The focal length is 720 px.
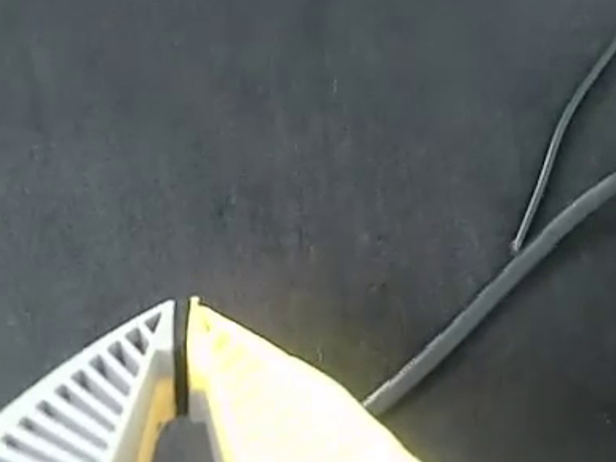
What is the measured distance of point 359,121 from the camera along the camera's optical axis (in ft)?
0.656

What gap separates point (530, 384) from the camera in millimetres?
174

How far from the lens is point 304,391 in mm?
106

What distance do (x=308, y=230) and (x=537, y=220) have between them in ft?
0.185

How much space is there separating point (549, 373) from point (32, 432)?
122mm

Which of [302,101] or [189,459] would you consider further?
[302,101]

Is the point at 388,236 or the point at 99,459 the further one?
the point at 388,236

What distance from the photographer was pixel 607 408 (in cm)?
17.3

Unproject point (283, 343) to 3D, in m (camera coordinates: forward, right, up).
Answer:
(0.177, -0.006, -0.027)

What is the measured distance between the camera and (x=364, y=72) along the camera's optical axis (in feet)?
0.676

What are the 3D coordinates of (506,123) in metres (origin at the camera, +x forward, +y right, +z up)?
(0.200, 0.052, 0.029)

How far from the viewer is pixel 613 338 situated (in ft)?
0.587

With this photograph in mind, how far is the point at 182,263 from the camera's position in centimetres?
18.4

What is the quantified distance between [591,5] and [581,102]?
3.3 centimetres

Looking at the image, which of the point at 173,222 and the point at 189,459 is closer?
the point at 189,459

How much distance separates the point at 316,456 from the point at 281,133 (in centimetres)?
12.0

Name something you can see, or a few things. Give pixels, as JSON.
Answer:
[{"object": "black cord", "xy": [581, 204]}]

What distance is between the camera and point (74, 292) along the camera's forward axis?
181 mm
